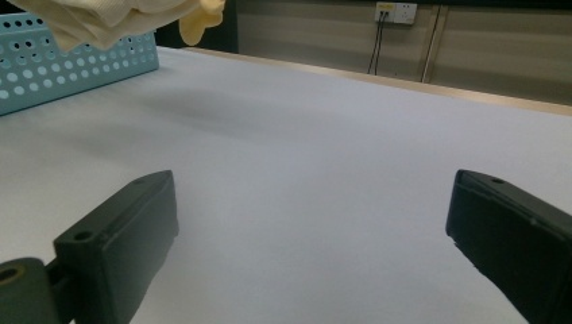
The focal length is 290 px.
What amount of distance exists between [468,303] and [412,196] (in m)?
0.08

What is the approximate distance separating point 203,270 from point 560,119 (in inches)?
15.27

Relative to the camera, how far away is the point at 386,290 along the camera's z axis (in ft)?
0.50

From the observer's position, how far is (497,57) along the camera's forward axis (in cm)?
121.2

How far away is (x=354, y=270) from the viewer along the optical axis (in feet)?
0.53

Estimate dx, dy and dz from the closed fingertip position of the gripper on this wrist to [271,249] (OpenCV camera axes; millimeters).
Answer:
(-17, 46, 64)

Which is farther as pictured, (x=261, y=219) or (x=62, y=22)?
(x=62, y=22)

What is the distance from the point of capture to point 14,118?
0.33 metres

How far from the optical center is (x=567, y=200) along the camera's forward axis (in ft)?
0.68

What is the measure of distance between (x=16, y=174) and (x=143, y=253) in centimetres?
25.4

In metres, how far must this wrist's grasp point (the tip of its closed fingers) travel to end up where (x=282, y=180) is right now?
0.12

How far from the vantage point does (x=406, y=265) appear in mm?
165

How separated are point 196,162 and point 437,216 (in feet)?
0.63

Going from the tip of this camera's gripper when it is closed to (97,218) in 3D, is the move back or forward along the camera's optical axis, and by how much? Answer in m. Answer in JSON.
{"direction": "back", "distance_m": 0.050}

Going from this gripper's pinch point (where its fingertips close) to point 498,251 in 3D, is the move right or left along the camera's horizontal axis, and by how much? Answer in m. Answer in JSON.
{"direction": "right", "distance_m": 0.046}

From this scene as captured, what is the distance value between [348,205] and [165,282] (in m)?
0.12

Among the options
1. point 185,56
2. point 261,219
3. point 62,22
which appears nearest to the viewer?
point 261,219

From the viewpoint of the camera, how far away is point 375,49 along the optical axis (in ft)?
4.61

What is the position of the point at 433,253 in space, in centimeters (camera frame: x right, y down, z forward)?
(8.7, 5.4, 17.2)

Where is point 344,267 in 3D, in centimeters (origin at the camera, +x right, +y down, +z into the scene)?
(3.3, 6.0, 16.5)

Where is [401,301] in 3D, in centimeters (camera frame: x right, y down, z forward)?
(5.8, 7.1, 14.7)

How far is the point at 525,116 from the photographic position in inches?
12.64

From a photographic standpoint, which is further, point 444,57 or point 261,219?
point 444,57

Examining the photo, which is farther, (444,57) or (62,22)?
(444,57)

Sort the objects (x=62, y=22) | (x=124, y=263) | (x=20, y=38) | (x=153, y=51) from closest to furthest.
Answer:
(x=124, y=263) < (x=62, y=22) < (x=20, y=38) < (x=153, y=51)

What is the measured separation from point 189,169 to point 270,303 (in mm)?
138

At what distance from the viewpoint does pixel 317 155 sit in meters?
0.26
